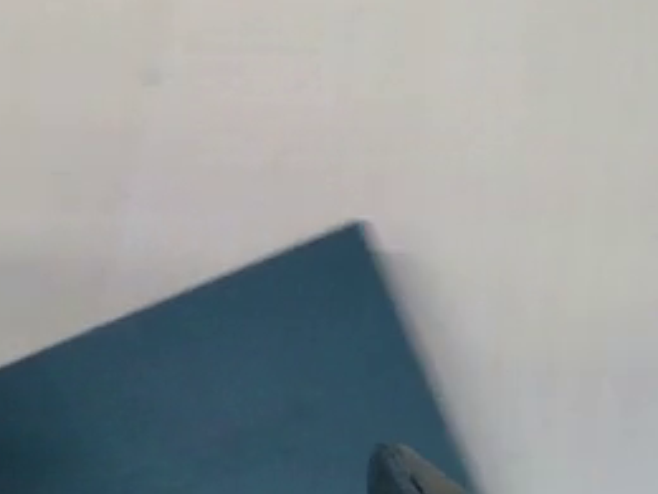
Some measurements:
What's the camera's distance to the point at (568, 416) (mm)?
approx. 283 millimeters

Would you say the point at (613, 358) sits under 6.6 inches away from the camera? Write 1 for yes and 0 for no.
0

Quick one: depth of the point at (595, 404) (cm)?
approx. 28.4 centimeters

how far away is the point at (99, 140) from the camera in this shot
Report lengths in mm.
approx. 342 millimeters

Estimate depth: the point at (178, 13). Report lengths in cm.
approx. 35.8 centimeters

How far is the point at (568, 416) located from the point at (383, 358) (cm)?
approx. 5.6 centimeters

